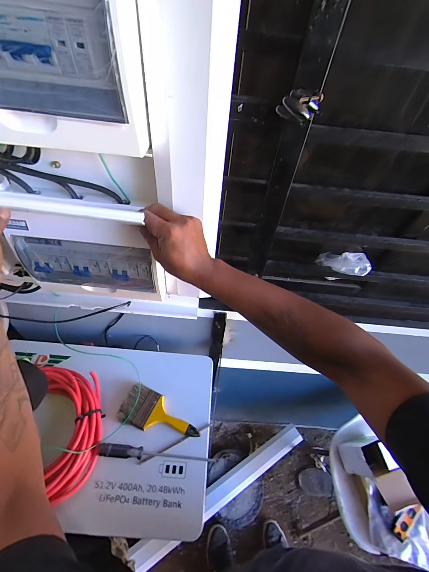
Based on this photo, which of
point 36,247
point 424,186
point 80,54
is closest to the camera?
point 80,54

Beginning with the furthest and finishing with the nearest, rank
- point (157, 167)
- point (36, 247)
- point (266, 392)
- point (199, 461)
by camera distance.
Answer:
point (266, 392), point (199, 461), point (36, 247), point (157, 167)

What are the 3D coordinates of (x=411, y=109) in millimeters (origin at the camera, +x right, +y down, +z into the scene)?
(340, -303, 432)

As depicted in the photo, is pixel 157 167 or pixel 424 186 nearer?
pixel 157 167

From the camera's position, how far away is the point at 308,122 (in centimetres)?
34.4

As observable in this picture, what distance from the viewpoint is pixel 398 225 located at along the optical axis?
0.561 meters

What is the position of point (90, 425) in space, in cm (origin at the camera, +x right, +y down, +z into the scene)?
(-29.9, 33.8, 60.5)

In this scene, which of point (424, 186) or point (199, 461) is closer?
point (424, 186)

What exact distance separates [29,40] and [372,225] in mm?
641

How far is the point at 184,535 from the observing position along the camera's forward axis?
517 mm

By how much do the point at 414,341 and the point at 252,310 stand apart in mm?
696

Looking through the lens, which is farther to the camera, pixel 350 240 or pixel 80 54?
pixel 350 240

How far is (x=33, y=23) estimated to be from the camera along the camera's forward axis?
0.233 meters

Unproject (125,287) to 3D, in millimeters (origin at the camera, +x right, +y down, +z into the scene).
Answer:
(-175, 2, 495)

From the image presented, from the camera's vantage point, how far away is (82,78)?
0.855ft

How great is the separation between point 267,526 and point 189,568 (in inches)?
14.47

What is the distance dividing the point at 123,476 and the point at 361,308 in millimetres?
704

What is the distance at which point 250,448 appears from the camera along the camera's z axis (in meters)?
1.317

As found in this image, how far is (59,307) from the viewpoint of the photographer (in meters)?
0.637

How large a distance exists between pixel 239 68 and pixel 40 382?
748 mm

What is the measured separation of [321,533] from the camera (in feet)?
3.758

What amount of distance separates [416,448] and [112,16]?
1.589 ft

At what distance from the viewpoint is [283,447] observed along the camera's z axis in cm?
133.2
